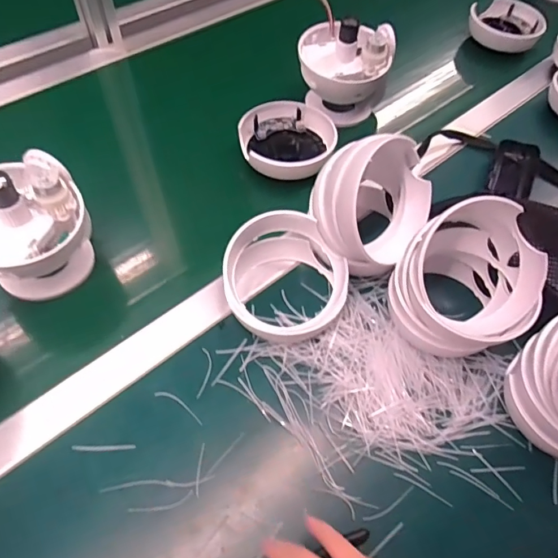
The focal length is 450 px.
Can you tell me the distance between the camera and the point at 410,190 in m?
0.47

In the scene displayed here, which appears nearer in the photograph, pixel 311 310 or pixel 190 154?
pixel 311 310

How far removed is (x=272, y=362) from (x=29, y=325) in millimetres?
281

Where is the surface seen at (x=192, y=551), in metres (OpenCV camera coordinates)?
(-0.065, 0.205, 0.317)

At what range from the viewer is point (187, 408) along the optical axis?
1.254 ft

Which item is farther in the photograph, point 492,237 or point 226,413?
point 492,237

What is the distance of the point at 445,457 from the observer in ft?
1.20

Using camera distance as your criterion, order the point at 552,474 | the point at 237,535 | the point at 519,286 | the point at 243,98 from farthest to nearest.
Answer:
the point at 243,98 → the point at 519,286 → the point at 552,474 → the point at 237,535

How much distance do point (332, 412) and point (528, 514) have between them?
0.18 m

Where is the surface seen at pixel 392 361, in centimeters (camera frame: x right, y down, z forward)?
(10.7, 7.9, 41.1)

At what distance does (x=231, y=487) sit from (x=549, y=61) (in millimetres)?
795

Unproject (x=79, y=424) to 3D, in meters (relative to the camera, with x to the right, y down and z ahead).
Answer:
(-0.167, 0.123, 0.370)

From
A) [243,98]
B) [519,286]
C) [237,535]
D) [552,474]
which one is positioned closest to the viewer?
[237,535]

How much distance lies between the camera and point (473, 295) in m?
0.47

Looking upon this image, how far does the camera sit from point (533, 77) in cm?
72.1

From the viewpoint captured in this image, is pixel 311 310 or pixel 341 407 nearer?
pixel 341 407

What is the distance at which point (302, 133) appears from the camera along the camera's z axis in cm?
59.2

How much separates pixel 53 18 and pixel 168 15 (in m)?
0.40

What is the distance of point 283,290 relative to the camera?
461mm

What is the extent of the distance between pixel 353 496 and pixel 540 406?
0.17m

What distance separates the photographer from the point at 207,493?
342 mm

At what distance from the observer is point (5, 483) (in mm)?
339

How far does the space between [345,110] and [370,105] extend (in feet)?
0.12
